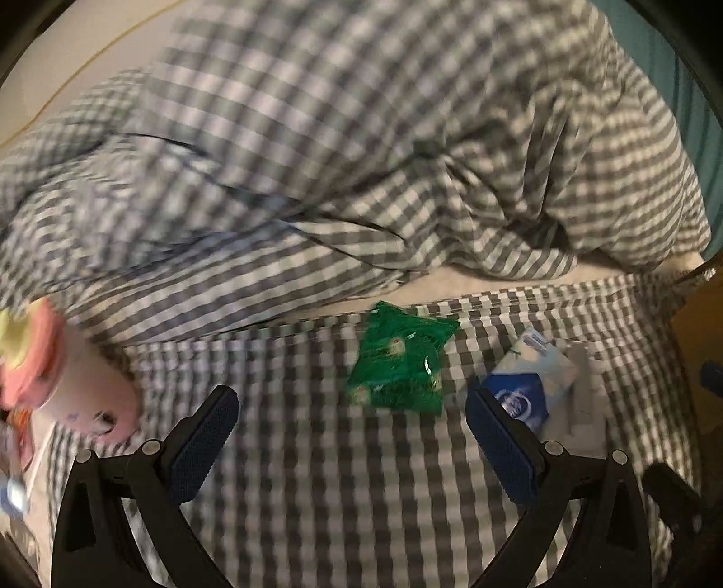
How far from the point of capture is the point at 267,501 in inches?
5.78

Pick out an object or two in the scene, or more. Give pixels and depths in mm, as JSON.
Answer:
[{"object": "blue tissue pack", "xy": [531, 377], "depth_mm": 147}, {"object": "grey stand", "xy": [583, 398], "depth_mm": 140}, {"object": "checked sheet", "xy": [316, 497], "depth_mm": 148}, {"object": "green packet", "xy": [400, 359], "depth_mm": 185}]

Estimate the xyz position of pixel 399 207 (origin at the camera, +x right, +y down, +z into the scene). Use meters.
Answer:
(0.036, -0.076, 0.196)

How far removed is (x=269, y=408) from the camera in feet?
0.60

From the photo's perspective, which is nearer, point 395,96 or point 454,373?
point 395,96

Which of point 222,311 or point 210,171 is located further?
point 222,311

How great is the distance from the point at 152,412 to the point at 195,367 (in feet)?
0.22

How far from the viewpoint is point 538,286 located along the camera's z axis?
0.21 meters

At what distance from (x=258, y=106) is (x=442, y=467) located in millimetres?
228

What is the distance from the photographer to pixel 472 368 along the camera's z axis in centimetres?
18.7

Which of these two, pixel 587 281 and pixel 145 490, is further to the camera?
pixel 587 281

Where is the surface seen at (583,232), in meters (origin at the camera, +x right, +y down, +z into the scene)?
(0.205, -0.068, 0.175)

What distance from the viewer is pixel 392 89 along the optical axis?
0.11m

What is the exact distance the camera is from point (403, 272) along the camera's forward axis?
0.24m

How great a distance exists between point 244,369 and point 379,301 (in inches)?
4.81

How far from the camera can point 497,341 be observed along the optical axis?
0.20 meters

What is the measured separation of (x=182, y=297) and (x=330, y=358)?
0.13 metres

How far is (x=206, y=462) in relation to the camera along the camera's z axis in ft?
0.25
